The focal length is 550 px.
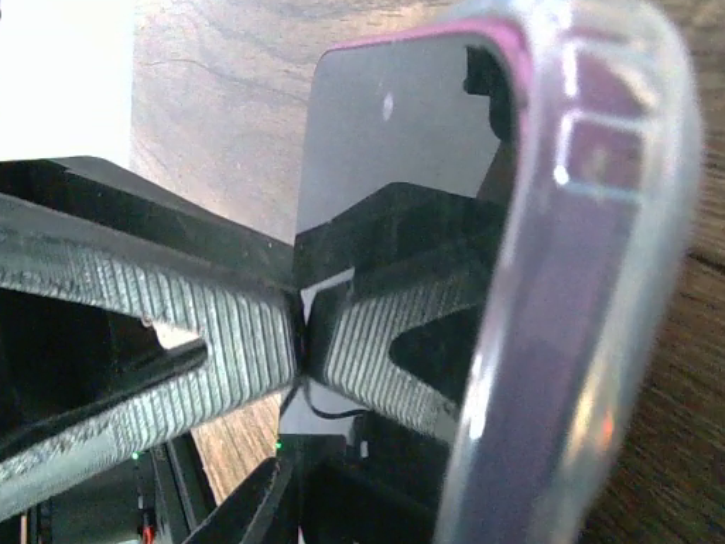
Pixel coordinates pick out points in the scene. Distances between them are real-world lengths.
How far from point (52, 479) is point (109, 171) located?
71mm

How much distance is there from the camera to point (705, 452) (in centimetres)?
6.0

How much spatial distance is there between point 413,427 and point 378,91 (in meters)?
0.05

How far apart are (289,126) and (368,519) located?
121 mm

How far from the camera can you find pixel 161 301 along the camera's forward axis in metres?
0.09

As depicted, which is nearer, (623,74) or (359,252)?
(623,74)

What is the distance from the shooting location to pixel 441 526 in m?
0.07

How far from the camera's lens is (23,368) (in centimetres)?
10.9

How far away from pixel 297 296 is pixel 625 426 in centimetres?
5.3

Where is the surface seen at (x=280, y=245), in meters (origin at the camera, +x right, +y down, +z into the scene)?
(-0.017, -0.005, 0.112)

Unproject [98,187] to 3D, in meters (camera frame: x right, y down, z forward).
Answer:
(-0.058, -0.019, 0.121)

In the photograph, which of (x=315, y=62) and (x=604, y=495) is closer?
(x=604, y=495)

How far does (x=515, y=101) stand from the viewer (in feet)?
0.21

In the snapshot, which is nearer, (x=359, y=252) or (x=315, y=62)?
(x=359, y=252)

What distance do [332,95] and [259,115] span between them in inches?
3.92

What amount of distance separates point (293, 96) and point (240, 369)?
10.2 centimetres

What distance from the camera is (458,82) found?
73mm

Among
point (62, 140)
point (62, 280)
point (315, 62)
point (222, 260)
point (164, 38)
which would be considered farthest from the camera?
point (62, 140)

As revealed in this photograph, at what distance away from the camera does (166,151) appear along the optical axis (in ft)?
1.14

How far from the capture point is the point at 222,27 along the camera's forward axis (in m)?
0.23

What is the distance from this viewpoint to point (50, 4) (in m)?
0.50

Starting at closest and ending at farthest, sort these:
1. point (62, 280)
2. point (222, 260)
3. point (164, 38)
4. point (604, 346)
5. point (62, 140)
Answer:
1. point (604, 346)
2. point (62, 280)
3. point (222, 260)
4. point (164, 38)
5. point (62, 140)

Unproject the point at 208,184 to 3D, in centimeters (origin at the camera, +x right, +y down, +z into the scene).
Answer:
(-7.1, -4.0, 25.4)
